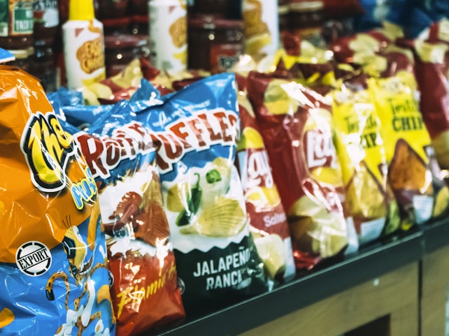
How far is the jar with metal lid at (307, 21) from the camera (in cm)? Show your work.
Edges: (318, 0), (318, 47)
True span ≈ 11.8 cm
Apparent span = 47 - 0 = 47 px
Focal length ≈ 840 px
Depth = focal length * true span / apparent span = 840 * 11.8 / 47 = 210.9 cm
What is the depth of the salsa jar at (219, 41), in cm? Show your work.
Edges: (214, 17), (214, 73)
True span ≈ 12.3 cm
Apparent span = 73 - 17 = 56 px
Depth = focal length * true span / apparent span = 840 * 12.3 / 56 = 184.5 cm
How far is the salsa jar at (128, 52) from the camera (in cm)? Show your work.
Edges: (104, 55), (149, 55)
True span ≈ 9.2 cm
Apparent span = 149 - 104 = 45 px
Depth = focal length * true span / apparent span = 840 * 9.2 / 45 = 171.7 cm
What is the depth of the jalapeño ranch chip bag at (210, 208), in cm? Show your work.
Edges: (184, 87), (236, 301)
True span ≈ 36.2 cm
Apparent span = sqrt((236 - 184)^2 + (301 - 87)^2) = 220 px
Depth = focal length * true span / apparent span = 840 * 36.2 / 220 = 138.2 cm
